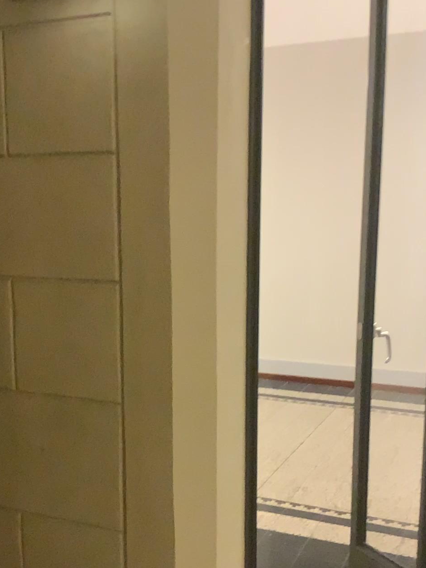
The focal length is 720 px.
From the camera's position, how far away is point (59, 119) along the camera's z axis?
7.35 feet

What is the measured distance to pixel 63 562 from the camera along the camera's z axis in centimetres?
237

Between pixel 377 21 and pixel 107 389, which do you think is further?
pixel 377 21

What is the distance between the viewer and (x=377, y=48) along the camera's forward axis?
2.82 m

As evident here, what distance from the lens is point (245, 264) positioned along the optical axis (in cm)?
242

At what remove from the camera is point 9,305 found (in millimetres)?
2366

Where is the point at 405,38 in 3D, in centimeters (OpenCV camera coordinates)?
(85, -109, 330)

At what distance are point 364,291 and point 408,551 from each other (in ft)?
4.42

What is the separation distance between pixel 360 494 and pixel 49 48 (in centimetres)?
184

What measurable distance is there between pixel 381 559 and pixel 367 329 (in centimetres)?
94

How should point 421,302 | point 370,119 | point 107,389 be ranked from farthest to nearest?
point 421,302
point 370,119
point 107,389

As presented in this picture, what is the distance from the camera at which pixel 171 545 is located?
2217 mm

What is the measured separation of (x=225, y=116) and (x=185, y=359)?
766 mm

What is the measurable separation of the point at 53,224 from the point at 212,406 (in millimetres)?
768

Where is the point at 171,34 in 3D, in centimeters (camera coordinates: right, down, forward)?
(-12, -71, 210)

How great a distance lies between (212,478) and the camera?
227 cm

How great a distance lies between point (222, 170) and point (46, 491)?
1.21 m

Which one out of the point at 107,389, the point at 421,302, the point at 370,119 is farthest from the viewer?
the point at 421,302

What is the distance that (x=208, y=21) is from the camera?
2140 millimetres

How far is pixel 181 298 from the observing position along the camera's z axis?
217cm

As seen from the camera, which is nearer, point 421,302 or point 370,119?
point 370,119

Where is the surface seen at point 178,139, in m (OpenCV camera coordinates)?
(-0.10, -0.42, 2.13)
